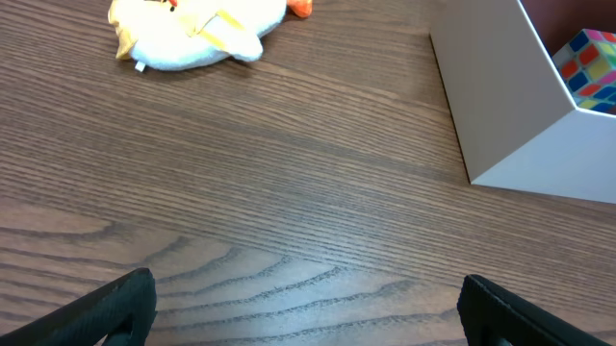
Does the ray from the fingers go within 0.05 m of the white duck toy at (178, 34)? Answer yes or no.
No.
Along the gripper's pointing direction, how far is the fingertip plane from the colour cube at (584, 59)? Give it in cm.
24.5 cm.
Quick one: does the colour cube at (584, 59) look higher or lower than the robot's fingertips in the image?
Higher.
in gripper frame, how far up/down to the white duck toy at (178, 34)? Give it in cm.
6.5 cm up.
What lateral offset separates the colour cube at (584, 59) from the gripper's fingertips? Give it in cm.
26.3 cm right.
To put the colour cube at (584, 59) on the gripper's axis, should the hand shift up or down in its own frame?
Up.
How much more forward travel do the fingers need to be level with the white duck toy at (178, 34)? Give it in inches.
6.4 in.
